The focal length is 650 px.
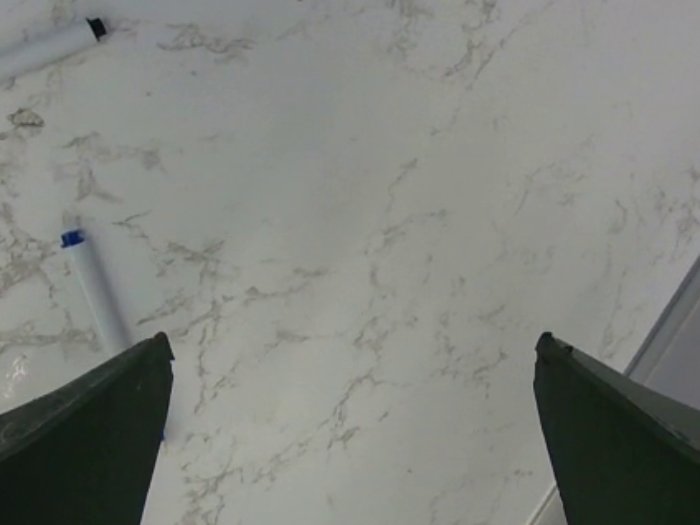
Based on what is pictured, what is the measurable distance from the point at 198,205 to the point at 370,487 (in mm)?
184

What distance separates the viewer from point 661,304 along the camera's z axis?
0.401 meters

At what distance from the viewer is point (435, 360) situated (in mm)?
354

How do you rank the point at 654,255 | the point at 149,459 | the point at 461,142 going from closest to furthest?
the point at 149,459 < the point at 461,142 < the point at 654,255

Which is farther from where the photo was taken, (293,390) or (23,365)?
(293,390)

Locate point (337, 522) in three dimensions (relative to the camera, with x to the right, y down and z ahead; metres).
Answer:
(-0.007, 0.144, 0.357)

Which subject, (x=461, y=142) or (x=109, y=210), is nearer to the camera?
(x=109, y=210)

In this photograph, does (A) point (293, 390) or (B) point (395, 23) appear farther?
(A) point (293, 390)

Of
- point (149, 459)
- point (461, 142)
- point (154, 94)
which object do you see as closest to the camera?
point (149, 459)

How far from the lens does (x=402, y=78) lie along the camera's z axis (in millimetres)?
310

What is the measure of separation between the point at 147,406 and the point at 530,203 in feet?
0.872

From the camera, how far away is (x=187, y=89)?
0.916 feet

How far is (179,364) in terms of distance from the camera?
0.306 meters

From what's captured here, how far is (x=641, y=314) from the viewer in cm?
39.7

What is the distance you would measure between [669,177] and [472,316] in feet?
0.485

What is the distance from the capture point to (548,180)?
0.352 m

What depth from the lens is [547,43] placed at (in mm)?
332

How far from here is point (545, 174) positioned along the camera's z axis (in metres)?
0.350

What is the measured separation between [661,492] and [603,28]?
0.313m

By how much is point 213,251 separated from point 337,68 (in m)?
0.102

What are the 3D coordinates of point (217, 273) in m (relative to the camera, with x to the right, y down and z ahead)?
(-0.062, 0.005, 0.302)

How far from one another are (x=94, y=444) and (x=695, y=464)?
3.55 inches

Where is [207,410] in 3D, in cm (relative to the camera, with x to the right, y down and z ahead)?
(-7.0, 7.2, 31.6)
